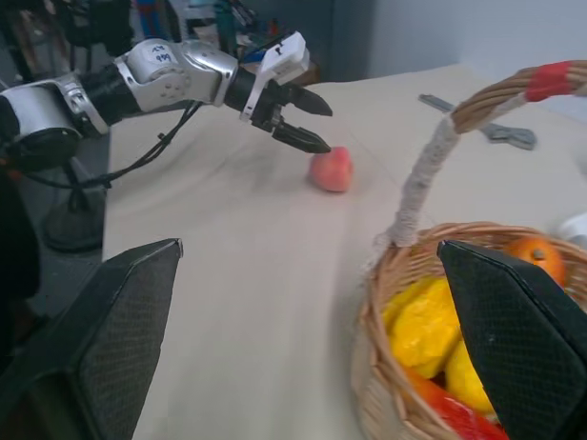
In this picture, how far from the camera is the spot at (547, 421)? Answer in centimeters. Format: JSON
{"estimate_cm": 6}
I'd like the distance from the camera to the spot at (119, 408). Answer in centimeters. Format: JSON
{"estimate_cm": 6}
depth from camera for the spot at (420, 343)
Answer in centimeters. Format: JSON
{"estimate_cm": 26}
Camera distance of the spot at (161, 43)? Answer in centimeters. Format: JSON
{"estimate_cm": 37}
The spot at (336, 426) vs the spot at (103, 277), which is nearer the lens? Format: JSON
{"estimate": "spot at (103, 277)"}
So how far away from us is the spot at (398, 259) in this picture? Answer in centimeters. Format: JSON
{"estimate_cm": 27}
